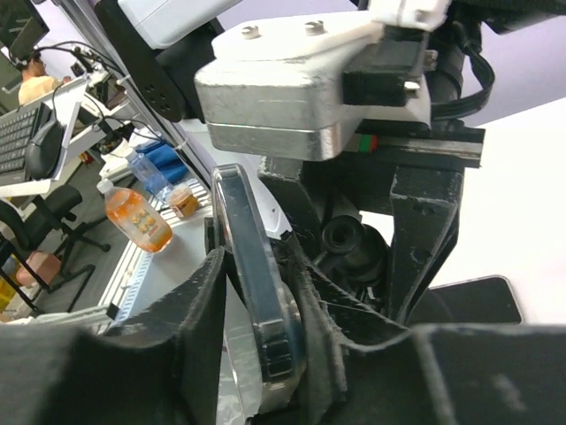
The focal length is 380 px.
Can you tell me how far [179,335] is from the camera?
0.07m

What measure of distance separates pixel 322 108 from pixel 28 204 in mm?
3302

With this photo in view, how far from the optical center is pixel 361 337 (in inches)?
2.79

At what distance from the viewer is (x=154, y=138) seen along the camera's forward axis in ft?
3.60

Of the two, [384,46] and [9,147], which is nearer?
[384,46]

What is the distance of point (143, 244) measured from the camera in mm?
862

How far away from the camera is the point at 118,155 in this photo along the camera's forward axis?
51.45 inches

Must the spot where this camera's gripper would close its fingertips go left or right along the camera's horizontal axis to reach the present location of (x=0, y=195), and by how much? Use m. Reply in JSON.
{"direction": "left", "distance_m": 0.501}

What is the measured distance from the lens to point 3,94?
174.74 inches

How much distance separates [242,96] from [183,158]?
0.77m

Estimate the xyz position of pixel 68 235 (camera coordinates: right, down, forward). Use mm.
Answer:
(-1598, 175, 2753)

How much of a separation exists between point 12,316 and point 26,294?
168mm

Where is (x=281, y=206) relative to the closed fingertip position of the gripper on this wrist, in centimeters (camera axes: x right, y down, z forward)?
(0.9, -2.0, 2.8)

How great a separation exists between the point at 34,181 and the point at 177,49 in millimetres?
388

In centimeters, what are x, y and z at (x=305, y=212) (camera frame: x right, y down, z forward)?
(1.0, 0.0, 17.3)

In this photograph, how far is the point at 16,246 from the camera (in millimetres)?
2481

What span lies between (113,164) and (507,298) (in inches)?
48.35

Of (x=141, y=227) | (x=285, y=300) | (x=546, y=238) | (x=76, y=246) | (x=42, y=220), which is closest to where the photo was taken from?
(x=285, y=300)

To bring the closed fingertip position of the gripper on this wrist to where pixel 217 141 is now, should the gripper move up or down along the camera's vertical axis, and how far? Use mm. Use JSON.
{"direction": "up", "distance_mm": 39}

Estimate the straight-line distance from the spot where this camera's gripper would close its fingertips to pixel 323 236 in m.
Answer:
0.04

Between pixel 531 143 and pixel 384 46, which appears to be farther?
pixel 531 143

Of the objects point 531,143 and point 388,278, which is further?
point 531,143

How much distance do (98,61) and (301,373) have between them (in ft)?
2.48

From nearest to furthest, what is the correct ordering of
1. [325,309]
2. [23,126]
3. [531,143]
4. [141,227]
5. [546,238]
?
[325,309] < [546,238] < [531,143] < [23,126] < [141,227]

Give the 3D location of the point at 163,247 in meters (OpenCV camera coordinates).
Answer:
(-0.282, 0.082, 0.883)

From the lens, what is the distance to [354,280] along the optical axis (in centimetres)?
18.1

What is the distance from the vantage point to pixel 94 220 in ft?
9.78
